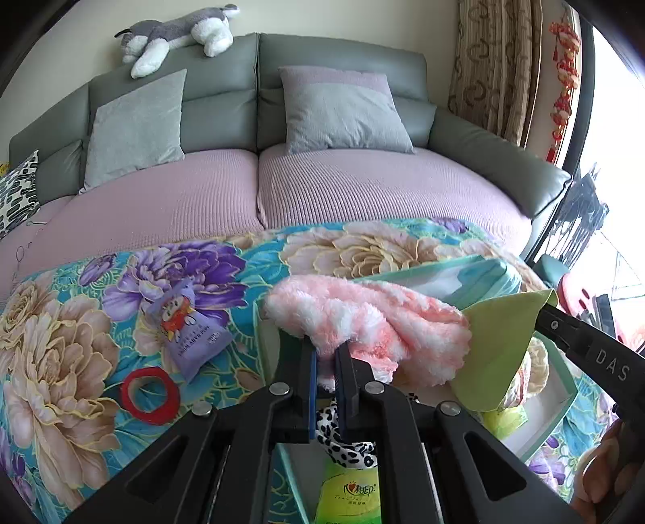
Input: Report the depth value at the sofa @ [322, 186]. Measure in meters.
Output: 0.469 m
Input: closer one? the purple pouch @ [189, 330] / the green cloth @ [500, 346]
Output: The green cloth
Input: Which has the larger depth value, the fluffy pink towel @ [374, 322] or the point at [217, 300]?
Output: The point at [217, 300]
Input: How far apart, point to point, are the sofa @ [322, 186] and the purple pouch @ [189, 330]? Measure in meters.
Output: 0.376 m
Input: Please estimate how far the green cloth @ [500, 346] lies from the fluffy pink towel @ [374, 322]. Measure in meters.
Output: 0.094 m
